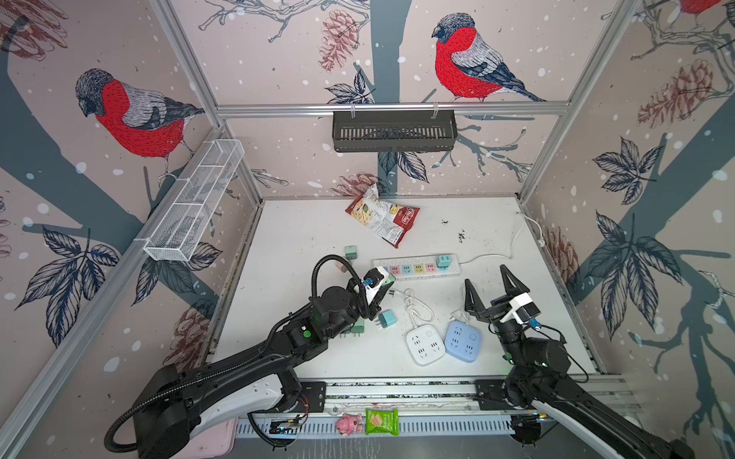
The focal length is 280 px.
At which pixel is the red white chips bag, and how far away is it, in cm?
(392, 223), 108.2 cm
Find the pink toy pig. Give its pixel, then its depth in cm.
(348, 423), 69.1 cm
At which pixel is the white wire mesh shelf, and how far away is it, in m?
(195, 194), 0.815 m
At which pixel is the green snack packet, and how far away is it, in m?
(378, 420), 0.700 m
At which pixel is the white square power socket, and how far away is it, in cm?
(425, 344), 81.1 cm
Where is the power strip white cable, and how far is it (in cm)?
(541, 242), 111.3 cm
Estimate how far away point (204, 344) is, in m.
0.893
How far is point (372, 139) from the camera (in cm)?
107.3
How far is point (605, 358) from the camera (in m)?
0.839
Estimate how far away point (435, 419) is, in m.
0.721
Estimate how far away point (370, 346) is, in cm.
83.5
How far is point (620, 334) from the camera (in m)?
0.773
